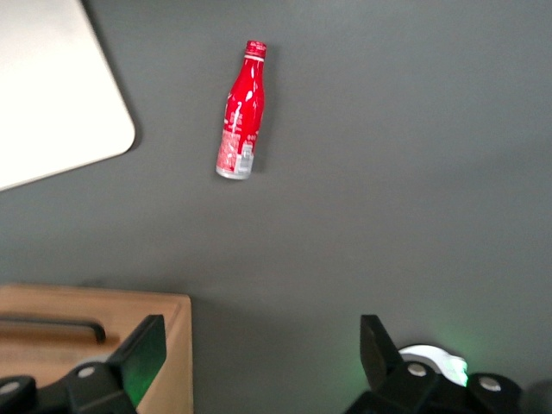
real length of the bottle? 185 mm.
Guess how far the bottle is from the lens. 444 mm.
Check whether the bottle measures more than 30 mm from side to side. Return a boolean. True
